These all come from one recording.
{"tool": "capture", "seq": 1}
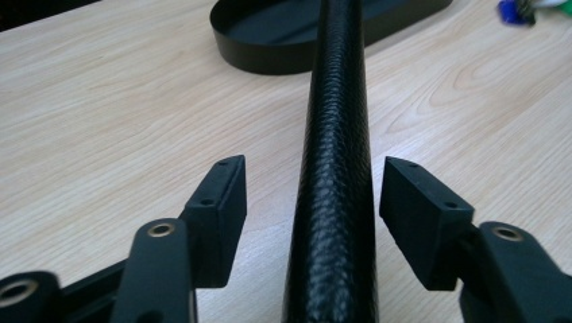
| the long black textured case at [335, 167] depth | 3.5 in |
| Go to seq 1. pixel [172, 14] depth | 14.9 in |
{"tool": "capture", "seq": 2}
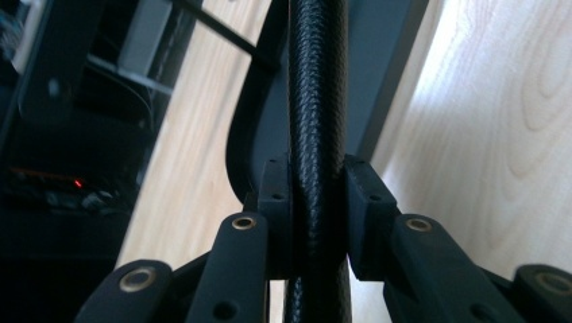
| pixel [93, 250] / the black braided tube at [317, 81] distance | 72.7 in |
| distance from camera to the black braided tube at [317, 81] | 3.7 in |
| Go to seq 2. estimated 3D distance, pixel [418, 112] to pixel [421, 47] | 2.1 in |
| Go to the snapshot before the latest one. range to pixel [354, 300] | 2.6 in |
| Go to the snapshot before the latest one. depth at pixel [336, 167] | 3.5 in |
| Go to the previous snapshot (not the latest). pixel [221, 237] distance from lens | 3.0 in |
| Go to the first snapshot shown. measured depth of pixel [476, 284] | 2.5 in |
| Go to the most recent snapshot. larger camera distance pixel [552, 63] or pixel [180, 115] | Pixel [180, 115] |
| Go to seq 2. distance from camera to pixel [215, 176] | 14.3 in |
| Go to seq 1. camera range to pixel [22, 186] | 8.3 in |
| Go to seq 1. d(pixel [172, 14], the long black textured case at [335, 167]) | 15.1 in |
